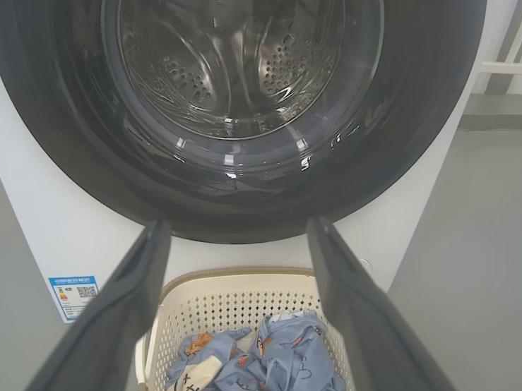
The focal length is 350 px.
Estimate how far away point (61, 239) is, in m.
0.473
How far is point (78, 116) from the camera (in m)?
0.365
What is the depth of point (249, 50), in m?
0.432
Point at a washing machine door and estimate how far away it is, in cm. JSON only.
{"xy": [30, 97], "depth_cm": 34.0}
